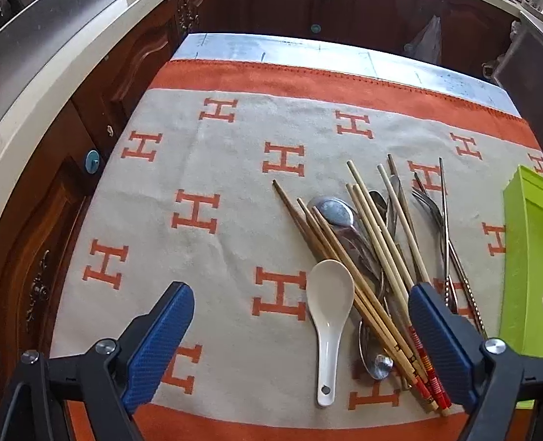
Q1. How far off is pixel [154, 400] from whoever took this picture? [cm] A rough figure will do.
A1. approximately 21 centimetres

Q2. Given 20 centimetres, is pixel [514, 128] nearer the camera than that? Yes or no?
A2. no

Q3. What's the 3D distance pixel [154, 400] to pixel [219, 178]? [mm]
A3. approximately 230 millimetres

